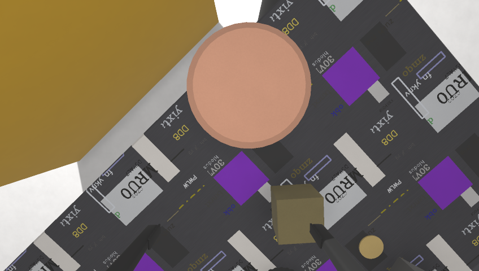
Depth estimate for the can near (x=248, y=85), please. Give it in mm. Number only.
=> 128
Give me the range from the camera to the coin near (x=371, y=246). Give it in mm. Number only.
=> 265
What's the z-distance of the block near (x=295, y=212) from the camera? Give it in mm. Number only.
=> 219
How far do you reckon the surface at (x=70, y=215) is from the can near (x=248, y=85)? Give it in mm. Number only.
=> 251
